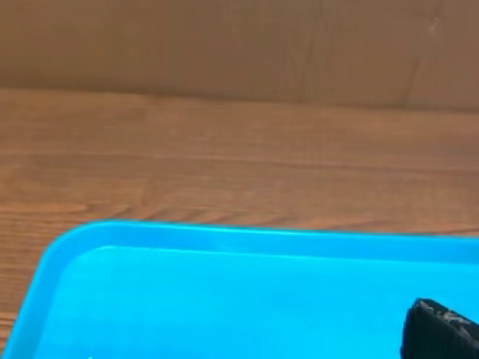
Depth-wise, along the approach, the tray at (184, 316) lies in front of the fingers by 151 millimeters.
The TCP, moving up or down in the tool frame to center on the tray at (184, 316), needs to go 152 millimeters down.
